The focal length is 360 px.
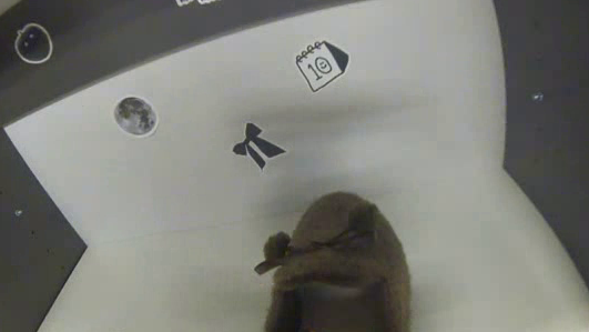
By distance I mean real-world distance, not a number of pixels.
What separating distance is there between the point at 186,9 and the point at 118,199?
233 millimetres

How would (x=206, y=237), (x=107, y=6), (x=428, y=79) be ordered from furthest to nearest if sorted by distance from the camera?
(x=206, y=237) → (x=428, y=79) → (x=107, y=6)

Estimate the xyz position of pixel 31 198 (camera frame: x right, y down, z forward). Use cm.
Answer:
(-28.3, 3.6, 30.4)

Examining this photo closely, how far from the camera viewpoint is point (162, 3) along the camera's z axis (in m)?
0.245

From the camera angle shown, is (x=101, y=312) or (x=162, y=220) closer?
(x=101, y=312)

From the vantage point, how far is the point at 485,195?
316mm

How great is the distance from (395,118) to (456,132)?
6.7cm

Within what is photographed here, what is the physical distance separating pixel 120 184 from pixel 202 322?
183 millimetres

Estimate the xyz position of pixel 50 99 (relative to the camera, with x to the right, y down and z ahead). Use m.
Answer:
(-0.229, -0.080, 0.274)

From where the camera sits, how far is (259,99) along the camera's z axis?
0.295m

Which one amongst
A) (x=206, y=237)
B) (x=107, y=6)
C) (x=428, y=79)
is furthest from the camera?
(x=206, y=237)

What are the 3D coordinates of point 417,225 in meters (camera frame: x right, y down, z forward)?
(0.116, 0.059, 0.309)

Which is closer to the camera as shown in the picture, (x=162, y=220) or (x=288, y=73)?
(x=288, y=73)

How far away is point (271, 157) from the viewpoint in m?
0.323

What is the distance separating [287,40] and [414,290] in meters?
0.239

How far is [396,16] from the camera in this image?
0.861 feet

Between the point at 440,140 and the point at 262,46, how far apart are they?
0.189 m

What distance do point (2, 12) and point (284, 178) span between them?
338 millimetres

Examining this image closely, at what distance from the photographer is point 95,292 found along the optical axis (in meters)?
0.297

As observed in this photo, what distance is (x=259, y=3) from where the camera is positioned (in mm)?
253

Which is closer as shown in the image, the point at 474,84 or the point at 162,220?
the point at 474,84

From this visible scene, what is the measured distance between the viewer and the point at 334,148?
321mm

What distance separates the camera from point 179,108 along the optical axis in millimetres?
293
